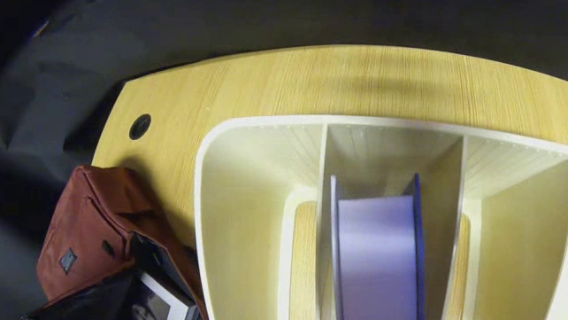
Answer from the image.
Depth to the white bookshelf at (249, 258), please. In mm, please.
around 250 mm
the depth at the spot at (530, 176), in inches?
around 6.6 in
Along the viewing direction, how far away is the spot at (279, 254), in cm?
around 31.6 cm
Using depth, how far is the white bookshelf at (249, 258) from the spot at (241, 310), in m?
around 0.055 m
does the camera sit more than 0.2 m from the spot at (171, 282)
yes
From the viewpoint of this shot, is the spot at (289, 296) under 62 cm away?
yes
